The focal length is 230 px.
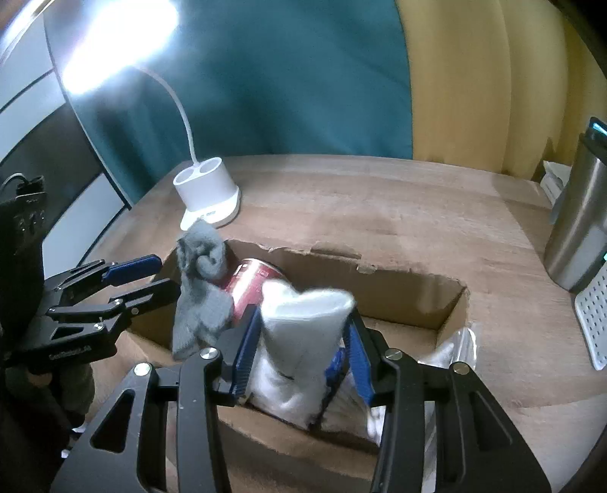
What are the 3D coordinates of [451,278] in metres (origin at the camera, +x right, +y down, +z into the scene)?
(0.096, 0.019, 0.123)

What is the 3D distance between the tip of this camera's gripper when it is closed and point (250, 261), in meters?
0.08

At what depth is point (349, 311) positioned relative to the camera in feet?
0.35

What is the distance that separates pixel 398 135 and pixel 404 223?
0.17 meters

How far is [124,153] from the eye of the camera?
453 millimetres

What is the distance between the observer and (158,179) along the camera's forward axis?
0.58m

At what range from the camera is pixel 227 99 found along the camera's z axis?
1.223 feet

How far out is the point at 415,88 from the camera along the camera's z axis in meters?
0.24

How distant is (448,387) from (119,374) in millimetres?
333

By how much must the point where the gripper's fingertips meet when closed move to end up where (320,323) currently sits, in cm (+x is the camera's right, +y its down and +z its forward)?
(0.9, -0.2, -2.6)

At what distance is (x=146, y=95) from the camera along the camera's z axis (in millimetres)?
392

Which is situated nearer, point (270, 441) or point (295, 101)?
point (270, 441)

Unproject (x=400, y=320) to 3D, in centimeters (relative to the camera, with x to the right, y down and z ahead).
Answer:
(8.2, 5.8, 17.1)

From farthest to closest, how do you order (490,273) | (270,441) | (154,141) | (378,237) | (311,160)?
(154,141) → (311,160) → (378,237) → (490,273) → (270,441)

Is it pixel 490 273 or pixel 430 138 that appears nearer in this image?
pixel 490 273

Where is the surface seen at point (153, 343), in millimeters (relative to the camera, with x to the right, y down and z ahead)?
(-143, 94, 184)

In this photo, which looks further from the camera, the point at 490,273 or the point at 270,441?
the point at 490,273

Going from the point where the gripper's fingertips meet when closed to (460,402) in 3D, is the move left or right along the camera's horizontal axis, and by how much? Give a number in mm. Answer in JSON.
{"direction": "right", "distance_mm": 48}

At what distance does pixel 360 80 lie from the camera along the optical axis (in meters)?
0.27

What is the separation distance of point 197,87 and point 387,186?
1.352 feet

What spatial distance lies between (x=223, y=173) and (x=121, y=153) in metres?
0.39

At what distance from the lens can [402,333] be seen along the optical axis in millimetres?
169

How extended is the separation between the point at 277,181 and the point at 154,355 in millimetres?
320

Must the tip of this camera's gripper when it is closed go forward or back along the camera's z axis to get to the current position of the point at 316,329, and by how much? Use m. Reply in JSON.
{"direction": "back", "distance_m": 0.026}

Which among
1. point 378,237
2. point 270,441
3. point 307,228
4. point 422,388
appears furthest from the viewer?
point 307,228

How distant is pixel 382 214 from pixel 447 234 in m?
0.09

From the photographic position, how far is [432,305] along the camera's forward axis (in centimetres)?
14.3
